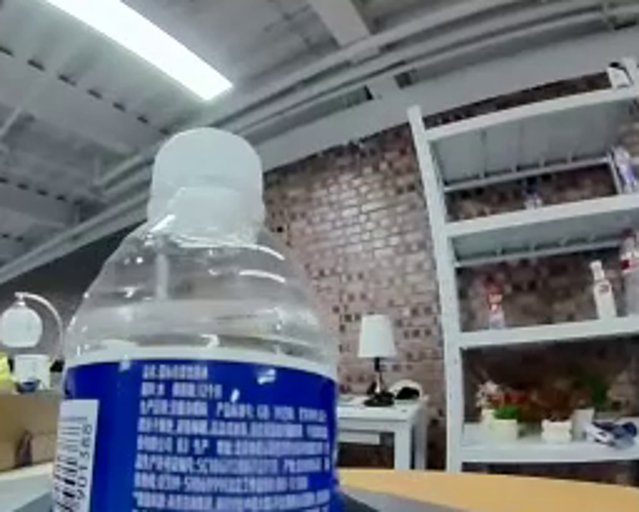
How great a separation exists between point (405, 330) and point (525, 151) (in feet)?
3.583

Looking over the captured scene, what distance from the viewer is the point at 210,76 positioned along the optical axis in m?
1.796

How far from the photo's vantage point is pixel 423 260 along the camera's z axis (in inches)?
86.69

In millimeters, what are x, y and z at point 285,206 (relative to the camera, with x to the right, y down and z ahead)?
(-228, -353, 2672)

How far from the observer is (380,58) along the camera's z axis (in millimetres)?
2118

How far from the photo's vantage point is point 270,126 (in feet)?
9.181

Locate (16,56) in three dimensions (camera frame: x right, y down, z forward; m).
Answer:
(-1.888, -1.452, 1.842)

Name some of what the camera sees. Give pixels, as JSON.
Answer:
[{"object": "bottle", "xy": [195, 498]}]

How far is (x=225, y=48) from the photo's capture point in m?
2.336

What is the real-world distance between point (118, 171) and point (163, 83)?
2.669 ft

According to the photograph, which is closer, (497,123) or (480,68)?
(497,123)

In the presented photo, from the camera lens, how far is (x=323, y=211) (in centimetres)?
253.6

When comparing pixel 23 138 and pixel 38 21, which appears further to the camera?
pixel 23 138

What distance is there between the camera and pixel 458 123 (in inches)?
63.20

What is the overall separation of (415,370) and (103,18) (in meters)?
2.292

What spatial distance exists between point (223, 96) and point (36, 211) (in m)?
2.608

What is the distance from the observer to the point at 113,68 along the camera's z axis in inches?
88.49

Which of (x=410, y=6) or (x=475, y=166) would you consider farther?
(x=410, y=6)
